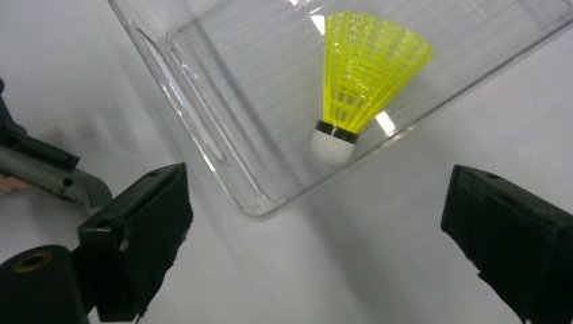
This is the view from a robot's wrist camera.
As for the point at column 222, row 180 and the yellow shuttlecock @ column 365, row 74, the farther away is the point at column 222, row 180.
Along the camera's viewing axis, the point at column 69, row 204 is 20.8 cm out.
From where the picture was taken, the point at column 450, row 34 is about 20.5 cm away.
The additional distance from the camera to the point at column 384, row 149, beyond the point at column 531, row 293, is 13.7 cm.
